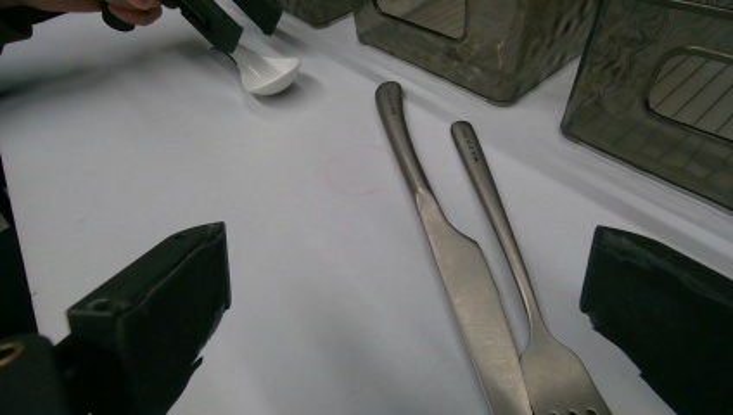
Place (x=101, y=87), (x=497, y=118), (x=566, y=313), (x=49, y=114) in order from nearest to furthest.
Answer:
(x=566, y=313) → (x=497, y=118) → (x=49, y=114) → (x=101, y=87)

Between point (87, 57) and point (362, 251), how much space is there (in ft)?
1.206

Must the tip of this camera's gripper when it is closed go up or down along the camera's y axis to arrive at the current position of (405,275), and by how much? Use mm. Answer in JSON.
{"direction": "down", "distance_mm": 23}

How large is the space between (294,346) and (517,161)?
143 mm

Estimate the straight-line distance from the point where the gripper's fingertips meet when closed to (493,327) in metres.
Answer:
0.064

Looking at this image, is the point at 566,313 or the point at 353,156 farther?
the point at 353,156

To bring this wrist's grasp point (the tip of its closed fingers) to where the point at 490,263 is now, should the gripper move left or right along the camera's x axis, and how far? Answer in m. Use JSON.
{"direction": "right", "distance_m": 0.045}

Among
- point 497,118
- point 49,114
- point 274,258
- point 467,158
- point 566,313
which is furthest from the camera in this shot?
point 49,114

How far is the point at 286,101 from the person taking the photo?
0.266m

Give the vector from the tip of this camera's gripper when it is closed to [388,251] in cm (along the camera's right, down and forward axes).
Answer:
(0.1, 1.4, 6.0)

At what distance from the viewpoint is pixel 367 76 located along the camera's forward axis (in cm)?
27.2

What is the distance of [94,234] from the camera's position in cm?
20.7

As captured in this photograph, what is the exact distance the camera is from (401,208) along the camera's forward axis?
18.8 centimetres

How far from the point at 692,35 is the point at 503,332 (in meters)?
0.131

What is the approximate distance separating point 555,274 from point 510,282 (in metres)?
0.019

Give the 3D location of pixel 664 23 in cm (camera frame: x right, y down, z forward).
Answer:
(11.4, -7.1, 14.3)

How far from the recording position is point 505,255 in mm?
162

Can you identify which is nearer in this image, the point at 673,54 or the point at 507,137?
the point at 673,54

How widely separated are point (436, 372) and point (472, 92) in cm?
17.5

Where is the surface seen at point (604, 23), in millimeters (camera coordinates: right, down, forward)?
(102, -79, 160)

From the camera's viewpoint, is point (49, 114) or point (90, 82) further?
point (90, 82)

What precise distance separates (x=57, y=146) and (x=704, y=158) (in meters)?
0.384

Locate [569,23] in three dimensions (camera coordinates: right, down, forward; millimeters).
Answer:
(119, -108, 218)

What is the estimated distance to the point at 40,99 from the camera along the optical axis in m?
0.320

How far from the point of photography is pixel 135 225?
0.207 metres

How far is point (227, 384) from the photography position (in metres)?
0.144

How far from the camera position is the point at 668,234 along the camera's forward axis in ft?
0.522
